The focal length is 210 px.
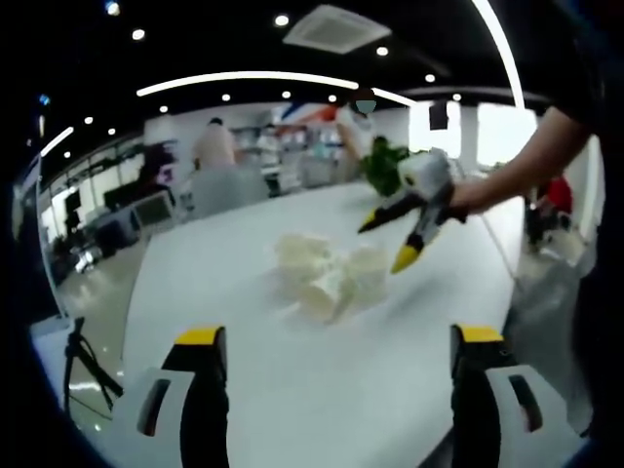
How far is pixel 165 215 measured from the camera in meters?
1.354

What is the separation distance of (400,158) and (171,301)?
36.18 inches

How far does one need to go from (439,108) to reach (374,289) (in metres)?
2.285

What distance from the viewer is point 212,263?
1.737ft

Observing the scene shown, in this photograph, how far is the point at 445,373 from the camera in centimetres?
22.1

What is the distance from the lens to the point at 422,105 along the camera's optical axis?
177.43 inches

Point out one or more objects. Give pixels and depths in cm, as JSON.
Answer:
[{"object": "white tabletop", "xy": [244, 390], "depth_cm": 21.3}]

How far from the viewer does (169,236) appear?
0.756 metres

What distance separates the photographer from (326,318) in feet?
1.153

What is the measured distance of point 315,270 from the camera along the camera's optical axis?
39.5 centimetres

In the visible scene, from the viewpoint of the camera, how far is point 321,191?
1.294m

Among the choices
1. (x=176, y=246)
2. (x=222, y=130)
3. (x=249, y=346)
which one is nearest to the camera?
(x=249, y=346)

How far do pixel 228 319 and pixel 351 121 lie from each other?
1592mm

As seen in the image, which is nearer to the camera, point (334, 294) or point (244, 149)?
point (334, 294)

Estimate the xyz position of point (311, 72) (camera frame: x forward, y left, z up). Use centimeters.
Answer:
(338.6, 48.5, 361.1)

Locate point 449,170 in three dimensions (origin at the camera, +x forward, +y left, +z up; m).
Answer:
(0.271, -0.178, 0.107)

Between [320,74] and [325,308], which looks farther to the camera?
[320,74]

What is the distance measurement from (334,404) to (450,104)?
19.924 feet
